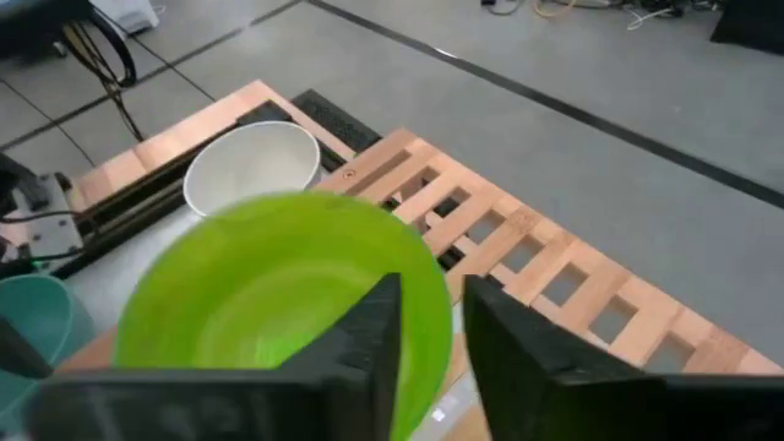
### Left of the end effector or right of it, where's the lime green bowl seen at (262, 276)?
Left.

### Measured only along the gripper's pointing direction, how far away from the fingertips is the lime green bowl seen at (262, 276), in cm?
Approximately 7.6 cm.

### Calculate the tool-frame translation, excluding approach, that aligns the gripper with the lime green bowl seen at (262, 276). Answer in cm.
7.6 cm to the left; 3.7 cm down.

